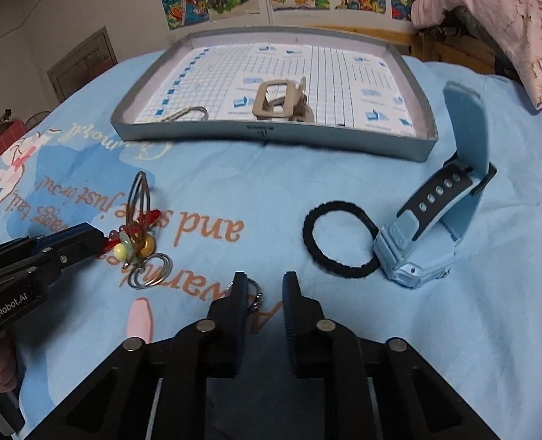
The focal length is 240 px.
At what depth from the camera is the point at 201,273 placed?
136mm

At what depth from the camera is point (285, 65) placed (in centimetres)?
28.3

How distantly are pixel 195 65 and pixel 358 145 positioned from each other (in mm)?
280

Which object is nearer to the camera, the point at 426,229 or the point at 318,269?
the point at 426,229

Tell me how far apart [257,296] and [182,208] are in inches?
3.45

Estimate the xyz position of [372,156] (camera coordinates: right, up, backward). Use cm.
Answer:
(9.1, 5.7, -19.6)

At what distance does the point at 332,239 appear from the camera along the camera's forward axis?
0.473ft

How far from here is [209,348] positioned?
69 mm

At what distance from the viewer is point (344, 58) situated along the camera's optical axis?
0.293 meters

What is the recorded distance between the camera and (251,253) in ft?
0.466

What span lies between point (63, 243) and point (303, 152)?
0.650 feet

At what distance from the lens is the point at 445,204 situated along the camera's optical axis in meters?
0.090

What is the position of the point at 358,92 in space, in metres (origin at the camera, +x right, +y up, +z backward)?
(0.108, 0.155, -0.250)

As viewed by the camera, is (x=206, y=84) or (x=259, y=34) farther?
(x=259, y=34)

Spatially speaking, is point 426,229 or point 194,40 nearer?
point 426,229

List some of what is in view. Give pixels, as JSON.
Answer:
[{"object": "black hair tie", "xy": [337, 235]}, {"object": "chain", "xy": [256, 295]}, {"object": "light blue watch", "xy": [435, 224]}]

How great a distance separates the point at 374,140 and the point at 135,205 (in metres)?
0.209

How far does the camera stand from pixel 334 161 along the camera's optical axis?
193mm
